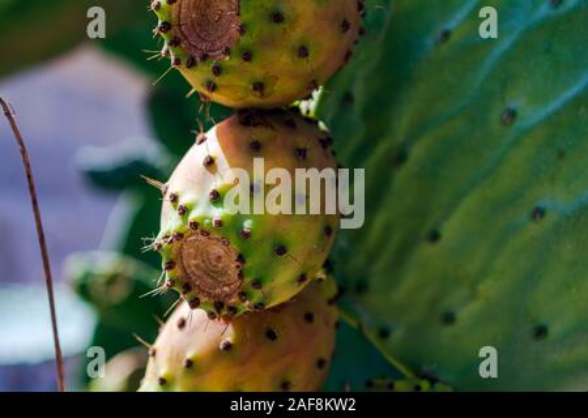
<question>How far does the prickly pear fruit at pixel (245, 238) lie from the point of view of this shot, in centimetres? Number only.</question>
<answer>45.3</answer>
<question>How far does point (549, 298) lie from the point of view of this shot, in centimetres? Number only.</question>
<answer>51.7</answer>
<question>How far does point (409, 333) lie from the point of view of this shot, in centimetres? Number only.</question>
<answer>55.1</answer>
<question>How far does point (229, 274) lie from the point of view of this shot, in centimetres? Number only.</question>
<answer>45.8</answer>
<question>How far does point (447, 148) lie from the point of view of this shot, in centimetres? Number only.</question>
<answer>53.2</answer>
